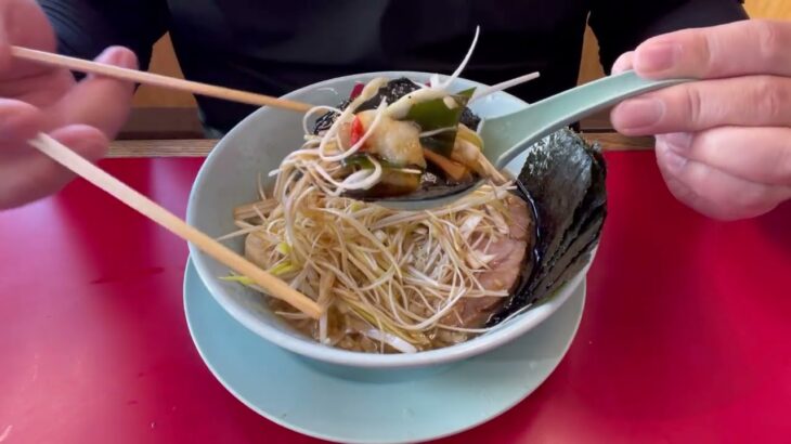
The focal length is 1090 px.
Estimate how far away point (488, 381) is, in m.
0.55
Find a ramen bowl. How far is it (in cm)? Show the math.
Position in the image: (242, 188)
Edge pixels: (203, 166), (521, 335)
Span in the image = sqrt((521 - 203)^2 + (335 - 166)^2) = 360 px
True span: about 19.3 cm
Depth = focal length * true span / span in the image = 1090 * 19.3 / 360 = 58.4 cm
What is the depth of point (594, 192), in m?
0.56
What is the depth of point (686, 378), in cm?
57.4
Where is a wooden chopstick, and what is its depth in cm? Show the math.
Position in the image: (154, 80)
Edge pixels: (11, 52), (312, 106)
Span in the image = sqrt((312 - 11)^2 + (106 - 52)^2) = 306 px
True span: about 14.8 cm
Depth = focal length * true span / span in the image = 1090 * 14.8 / 306 = 52.7 cm
